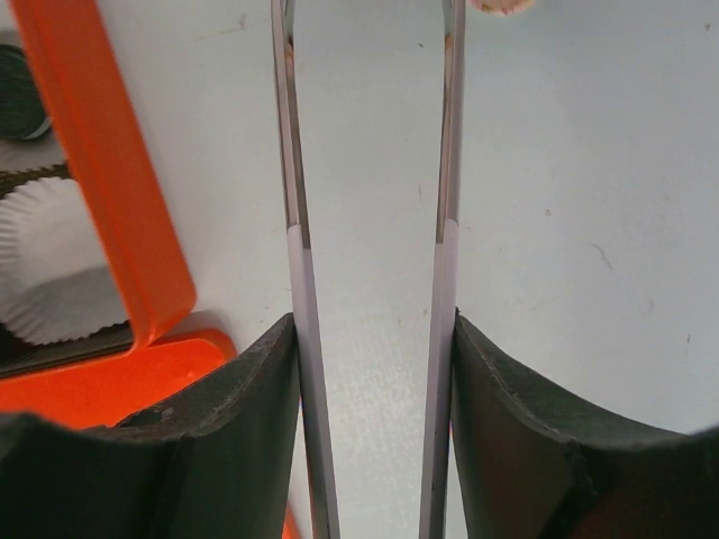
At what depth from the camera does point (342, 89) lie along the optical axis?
0.25 metres

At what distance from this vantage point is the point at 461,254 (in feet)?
0.87

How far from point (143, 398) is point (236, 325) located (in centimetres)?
7.8

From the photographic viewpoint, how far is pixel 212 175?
26.9 centimetres

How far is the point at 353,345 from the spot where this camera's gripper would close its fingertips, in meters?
0.14

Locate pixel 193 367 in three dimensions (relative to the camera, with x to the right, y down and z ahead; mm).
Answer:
(-99, 59, 295)

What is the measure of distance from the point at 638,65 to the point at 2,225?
1.120ft

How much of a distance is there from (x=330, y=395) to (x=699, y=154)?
242mm

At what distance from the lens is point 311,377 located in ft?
0.44

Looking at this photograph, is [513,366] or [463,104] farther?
[463,104]

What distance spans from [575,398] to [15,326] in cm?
29.8

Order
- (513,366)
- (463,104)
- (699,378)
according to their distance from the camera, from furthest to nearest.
(699,378) → (463,104) → (513,366)

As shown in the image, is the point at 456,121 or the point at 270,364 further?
the point at 456,121

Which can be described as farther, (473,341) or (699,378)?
(699,378)

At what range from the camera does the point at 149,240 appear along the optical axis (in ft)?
0.83

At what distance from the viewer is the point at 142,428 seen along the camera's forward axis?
0.221 feet

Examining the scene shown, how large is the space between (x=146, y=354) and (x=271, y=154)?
143mm

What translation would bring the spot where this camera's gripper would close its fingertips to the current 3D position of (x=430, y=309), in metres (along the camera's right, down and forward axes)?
(0.036, 0.006, 0.125)

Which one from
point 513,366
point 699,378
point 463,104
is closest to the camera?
point 513,366

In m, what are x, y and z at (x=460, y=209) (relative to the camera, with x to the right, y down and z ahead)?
(0.054, -0.032, 0.260)

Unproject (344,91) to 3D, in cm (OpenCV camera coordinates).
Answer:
(-0.8, -9.2, 25.1)

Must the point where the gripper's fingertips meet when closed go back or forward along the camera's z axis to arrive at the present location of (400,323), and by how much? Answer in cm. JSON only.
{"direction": "forward", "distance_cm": 13.0}

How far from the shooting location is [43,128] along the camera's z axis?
25.4 centimetres

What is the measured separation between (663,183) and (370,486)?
24.7 cm

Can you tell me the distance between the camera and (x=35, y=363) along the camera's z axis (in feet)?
0.83

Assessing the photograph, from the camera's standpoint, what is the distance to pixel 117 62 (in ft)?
0.85

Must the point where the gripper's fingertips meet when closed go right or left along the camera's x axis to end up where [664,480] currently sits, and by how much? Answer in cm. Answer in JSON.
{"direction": "right", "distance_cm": 2.2}
